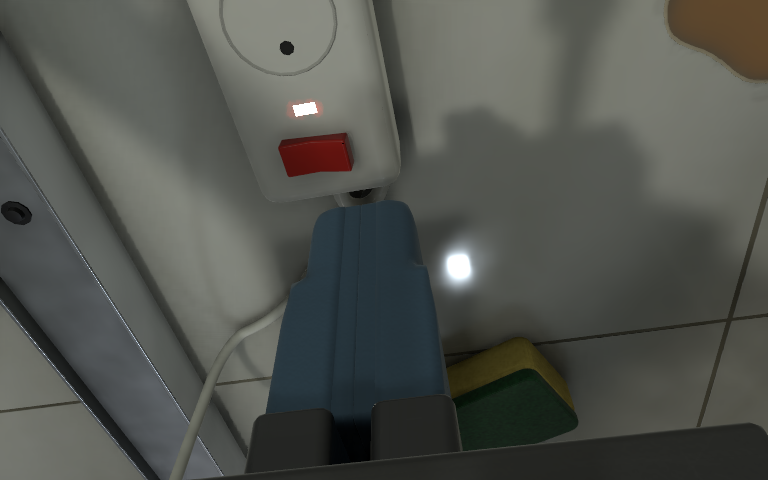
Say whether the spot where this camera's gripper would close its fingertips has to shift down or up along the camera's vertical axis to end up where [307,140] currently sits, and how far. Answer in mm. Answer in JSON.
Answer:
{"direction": "up", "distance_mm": 44}

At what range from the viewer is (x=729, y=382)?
370 mm

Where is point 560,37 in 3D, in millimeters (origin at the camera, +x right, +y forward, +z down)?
(71, 226, -81)

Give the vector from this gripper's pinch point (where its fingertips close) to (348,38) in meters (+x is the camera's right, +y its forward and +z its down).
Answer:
(-0.011, 0.060, -0.075)

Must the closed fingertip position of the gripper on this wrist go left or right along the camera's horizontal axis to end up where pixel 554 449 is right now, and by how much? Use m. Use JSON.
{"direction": "right", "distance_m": 0.020}

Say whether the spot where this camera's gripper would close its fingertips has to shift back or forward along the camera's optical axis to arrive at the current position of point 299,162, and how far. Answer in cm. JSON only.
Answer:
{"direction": "forward", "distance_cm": 8.4}

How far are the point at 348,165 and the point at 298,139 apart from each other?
0.070 ft

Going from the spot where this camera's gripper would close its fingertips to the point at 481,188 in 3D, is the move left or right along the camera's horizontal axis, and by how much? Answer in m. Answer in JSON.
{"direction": "right", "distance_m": 0.048}

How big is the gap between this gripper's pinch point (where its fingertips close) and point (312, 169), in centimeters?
9.6

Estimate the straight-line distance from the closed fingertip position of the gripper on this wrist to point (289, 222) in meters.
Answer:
0.160

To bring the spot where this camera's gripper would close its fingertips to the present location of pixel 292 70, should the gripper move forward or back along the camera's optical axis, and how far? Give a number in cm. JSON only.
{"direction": "forward", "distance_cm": 6.7}

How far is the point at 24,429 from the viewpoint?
15.64 inches

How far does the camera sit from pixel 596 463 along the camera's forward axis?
0.061 metres

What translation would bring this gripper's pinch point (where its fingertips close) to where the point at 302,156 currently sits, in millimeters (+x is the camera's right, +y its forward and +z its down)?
(-29, 83, -38)

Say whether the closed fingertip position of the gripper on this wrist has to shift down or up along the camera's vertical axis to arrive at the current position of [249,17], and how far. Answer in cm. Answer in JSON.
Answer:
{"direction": "up", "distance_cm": 8.0}

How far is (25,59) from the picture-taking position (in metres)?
0.230

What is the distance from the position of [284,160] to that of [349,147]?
0.025 meters

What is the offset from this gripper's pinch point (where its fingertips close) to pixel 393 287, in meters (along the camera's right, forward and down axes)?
(0.003, -0.035, 0.002)

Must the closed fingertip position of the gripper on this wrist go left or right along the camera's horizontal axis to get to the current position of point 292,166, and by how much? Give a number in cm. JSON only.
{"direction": "left", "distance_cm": 3.3}

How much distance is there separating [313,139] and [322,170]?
0.51 inches
